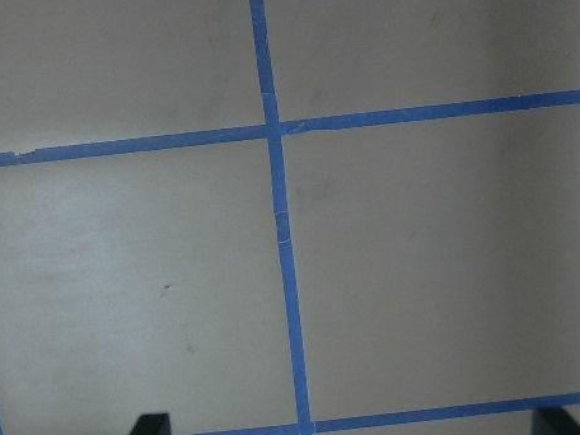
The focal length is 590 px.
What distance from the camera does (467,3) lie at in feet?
1.380

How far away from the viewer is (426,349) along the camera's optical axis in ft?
1.537

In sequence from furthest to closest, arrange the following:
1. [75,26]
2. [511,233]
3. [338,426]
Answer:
[338,426] → [511,233] → [75,26]

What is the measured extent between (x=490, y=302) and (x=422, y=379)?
8.2 cm

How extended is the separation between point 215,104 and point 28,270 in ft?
0.627

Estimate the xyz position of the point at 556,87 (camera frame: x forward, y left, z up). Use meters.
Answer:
(0.431, -0.197, 0.096)

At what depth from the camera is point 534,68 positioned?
0.429 metres

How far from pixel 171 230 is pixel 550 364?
0.318 m

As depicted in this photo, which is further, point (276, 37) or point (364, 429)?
point (364, 429)

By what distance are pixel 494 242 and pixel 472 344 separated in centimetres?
8.4

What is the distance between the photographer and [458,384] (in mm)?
474

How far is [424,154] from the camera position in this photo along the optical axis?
441mm

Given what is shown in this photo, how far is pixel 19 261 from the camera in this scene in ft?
1.493

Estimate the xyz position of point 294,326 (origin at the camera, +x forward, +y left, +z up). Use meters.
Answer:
(0.465, -0.004, -0.085)

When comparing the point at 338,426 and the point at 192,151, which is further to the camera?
the point at 338,426

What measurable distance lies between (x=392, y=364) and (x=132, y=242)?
0.224 m

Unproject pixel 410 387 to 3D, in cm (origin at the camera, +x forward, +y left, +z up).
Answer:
(47.4, -9.6, -13.6)

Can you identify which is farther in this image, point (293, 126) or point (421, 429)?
point (421, 429)

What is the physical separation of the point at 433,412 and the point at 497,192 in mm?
185

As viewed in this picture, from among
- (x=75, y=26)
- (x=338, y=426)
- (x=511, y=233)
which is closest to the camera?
(x=75, y=26)

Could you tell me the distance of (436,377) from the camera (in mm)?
473

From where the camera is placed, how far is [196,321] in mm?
464

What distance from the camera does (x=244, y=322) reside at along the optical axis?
1.524 ft
